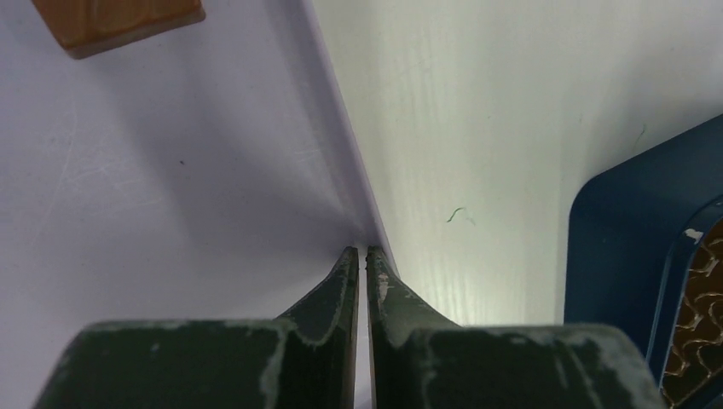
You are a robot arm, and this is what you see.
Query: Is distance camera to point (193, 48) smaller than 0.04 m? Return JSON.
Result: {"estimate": false}
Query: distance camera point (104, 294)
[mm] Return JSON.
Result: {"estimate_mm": 119}
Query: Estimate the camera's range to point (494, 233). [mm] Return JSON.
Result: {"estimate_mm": 192}
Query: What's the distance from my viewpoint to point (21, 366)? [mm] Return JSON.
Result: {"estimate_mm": 114}
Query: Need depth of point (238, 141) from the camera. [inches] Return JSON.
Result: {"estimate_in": 4.8}
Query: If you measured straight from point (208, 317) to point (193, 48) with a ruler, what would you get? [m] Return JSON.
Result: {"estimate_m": 0.093}
